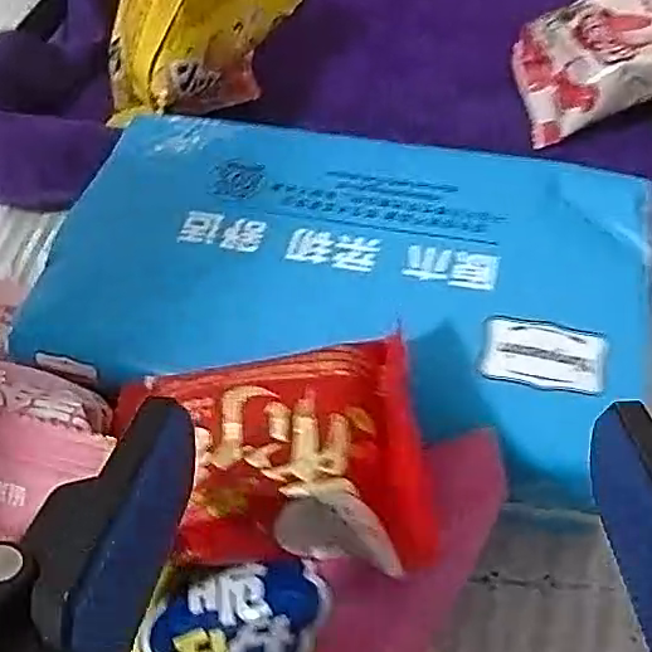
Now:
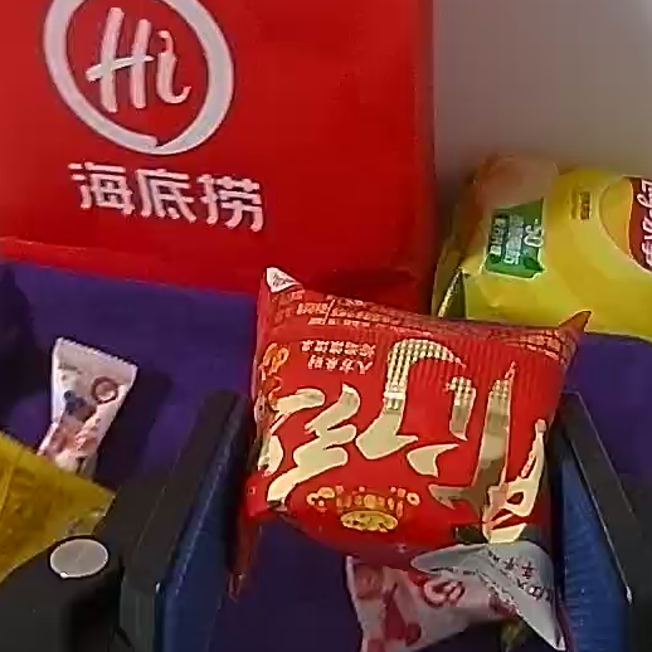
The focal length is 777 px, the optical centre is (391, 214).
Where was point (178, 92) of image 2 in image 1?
out of view
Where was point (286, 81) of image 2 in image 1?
out of view
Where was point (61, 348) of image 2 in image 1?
out of view
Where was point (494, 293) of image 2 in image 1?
out of view
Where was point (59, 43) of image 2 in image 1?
out of view
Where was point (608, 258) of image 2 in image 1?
out of view
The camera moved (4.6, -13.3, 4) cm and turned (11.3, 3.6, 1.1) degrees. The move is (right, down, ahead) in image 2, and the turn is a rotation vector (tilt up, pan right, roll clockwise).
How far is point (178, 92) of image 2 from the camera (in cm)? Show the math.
Same point in image 1: out of view, so can't triangulate
Depth ≈ 29.5 cm
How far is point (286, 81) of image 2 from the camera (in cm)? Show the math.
Same point in image 1: out of view, so can't triangulate
Depth ≈ 28.3 cm
